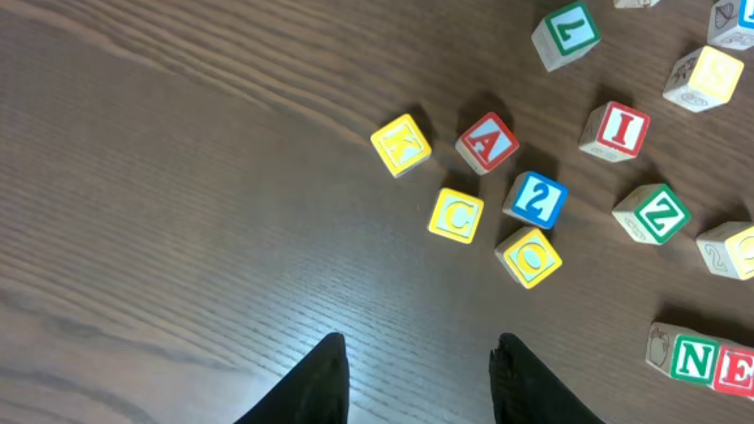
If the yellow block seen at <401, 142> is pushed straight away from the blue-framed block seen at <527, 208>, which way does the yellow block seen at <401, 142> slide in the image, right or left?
Left.
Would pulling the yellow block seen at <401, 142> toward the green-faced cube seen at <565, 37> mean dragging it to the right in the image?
Yes.
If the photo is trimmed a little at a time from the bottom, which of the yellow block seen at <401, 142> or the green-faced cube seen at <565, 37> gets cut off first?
The yellow block.
